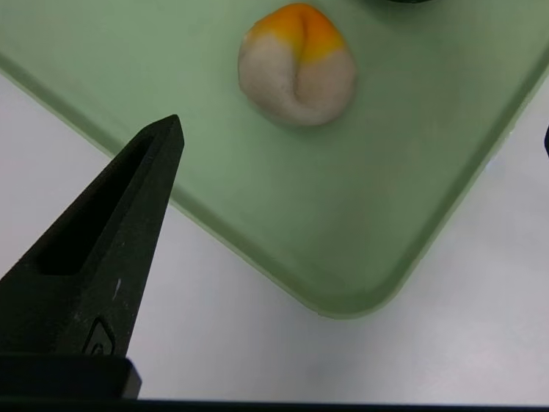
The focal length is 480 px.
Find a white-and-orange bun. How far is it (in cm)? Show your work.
Position in the image: (296, 62)
Edges: (260, 21), (333, 118)
Apparent size = √((333 - 260)² + (118 - 21)²) = 121 px
True size ≈ 5.9 cm
Depth = focal length × true size / apparent size = 480 × 5.9 / 121 = 23.4 cm
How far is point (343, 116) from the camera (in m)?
0.265
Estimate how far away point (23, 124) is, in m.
0.291
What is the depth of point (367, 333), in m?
0.256
